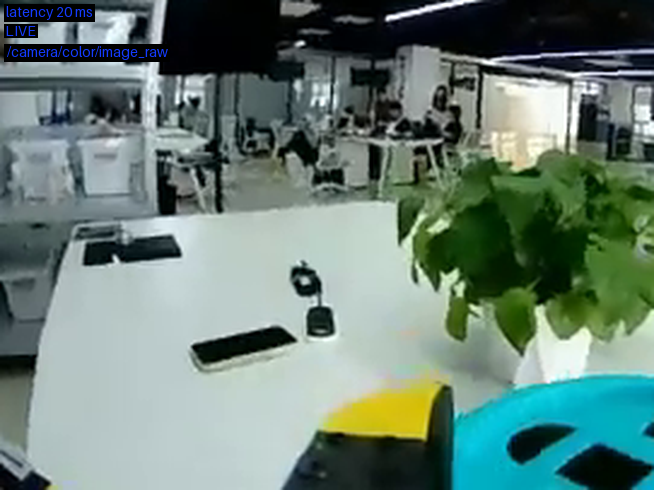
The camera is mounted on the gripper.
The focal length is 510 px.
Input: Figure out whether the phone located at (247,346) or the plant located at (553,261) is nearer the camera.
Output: plant
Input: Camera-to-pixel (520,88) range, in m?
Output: 4.93
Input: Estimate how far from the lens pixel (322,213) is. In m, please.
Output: 1.76
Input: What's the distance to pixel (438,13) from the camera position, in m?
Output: 5.07
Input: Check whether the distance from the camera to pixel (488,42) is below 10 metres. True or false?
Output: True
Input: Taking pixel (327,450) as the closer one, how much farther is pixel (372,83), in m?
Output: 5.77
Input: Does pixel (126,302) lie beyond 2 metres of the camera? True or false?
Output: False
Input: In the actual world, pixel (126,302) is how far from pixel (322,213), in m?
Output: 0.94
